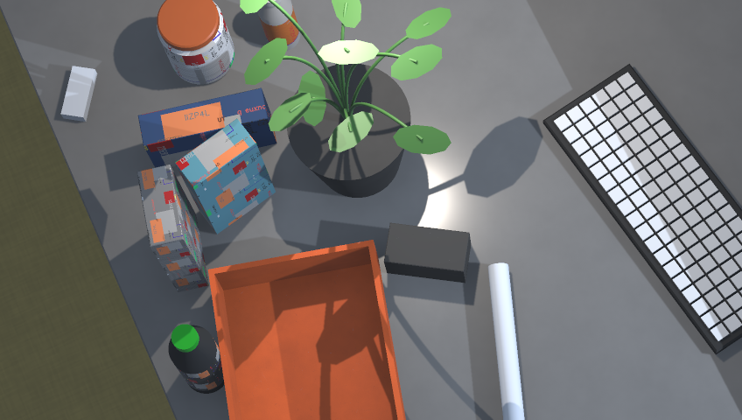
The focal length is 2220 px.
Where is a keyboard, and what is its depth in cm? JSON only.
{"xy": [660, 198], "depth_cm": 268.6}
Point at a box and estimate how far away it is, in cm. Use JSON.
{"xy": [427, 252], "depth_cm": 265.6}
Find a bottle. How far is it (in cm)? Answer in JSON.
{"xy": [197, 358], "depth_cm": 255.3}
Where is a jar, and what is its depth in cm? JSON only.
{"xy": [195, 39], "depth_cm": 268.8}
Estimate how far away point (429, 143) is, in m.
2.43
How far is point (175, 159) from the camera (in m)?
2.75
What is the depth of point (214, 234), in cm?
273.8
